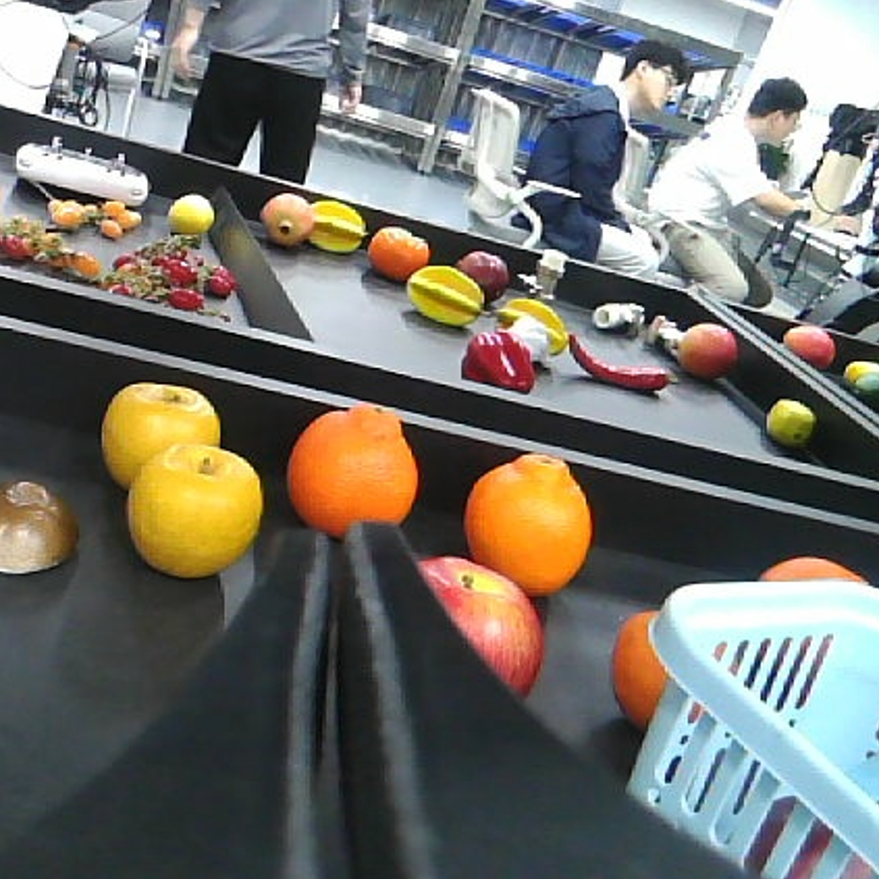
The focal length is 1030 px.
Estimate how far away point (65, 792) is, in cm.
44.8
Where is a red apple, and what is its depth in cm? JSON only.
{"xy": [481, 616], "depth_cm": 54.8}
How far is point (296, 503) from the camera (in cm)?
73.2
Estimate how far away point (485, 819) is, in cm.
6.4
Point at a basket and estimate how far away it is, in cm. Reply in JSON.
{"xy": [776, 717], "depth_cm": 39.4}
